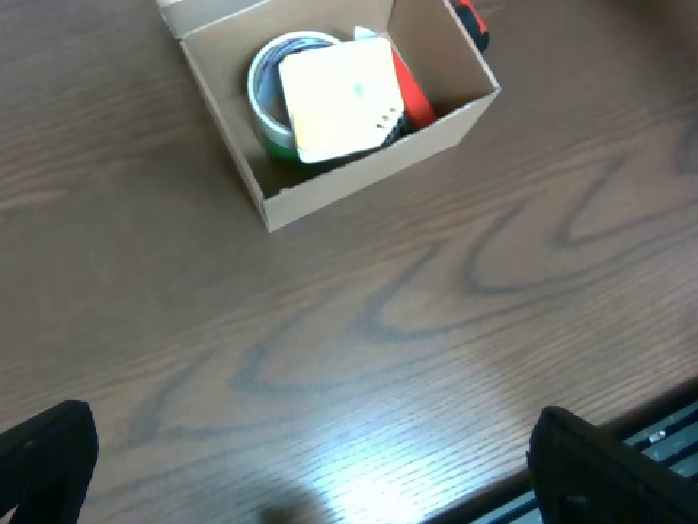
- For the next grasp on the box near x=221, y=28, shift left or shift right? Format: JSON
- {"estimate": "left"}
- To aim straight at the box, how far up or down in the gripper's frame should the gripper travel? (Unit: centimeters) Format: JSON Count down as positive.
- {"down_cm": -7.4}
